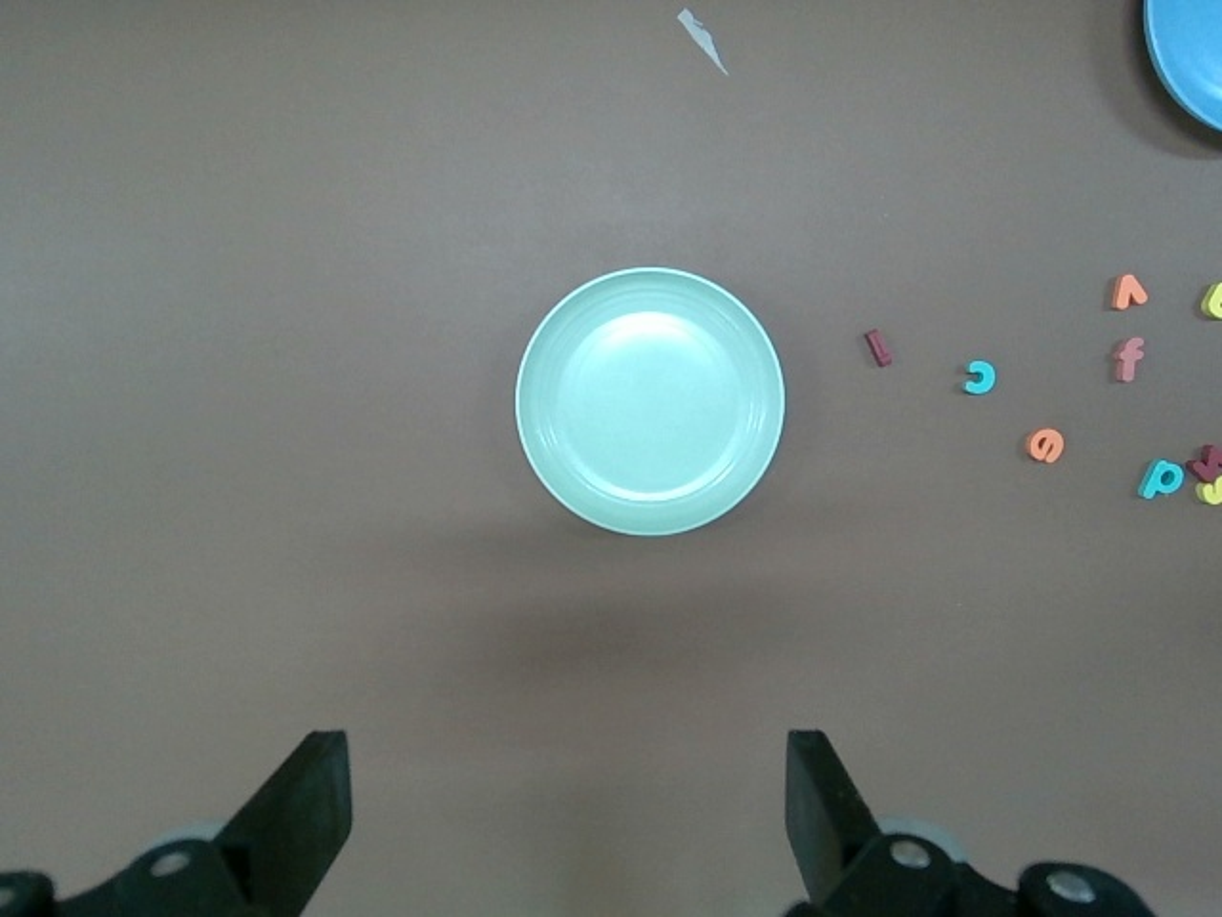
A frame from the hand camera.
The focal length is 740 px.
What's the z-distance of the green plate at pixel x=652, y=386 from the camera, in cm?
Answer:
55.9 cm.
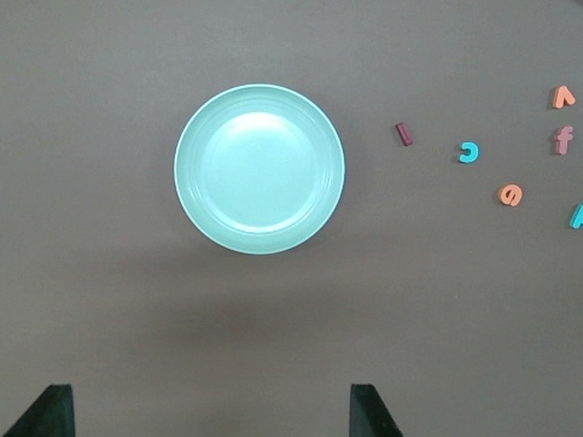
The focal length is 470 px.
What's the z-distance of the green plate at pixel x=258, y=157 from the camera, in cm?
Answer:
55.7 cm.
